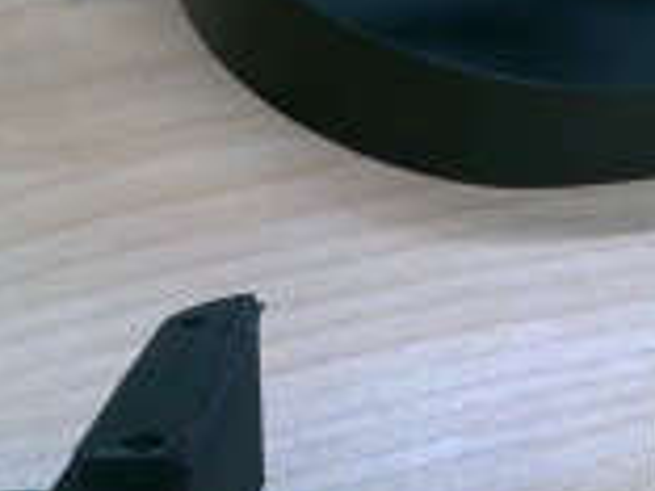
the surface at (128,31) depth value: 21.1 cm
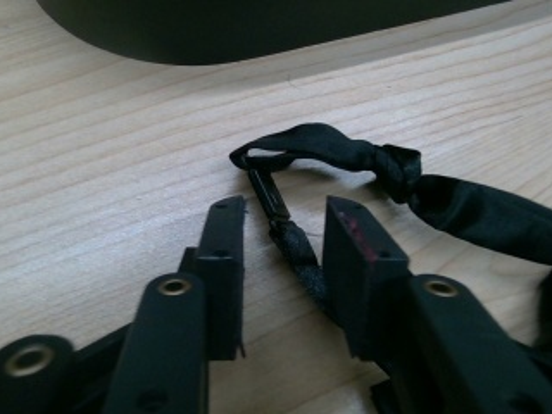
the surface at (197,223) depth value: 11.4 cm
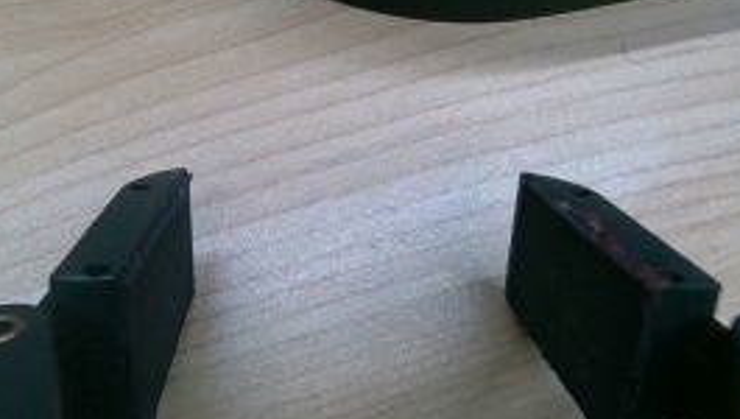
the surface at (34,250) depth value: 10.4 cm
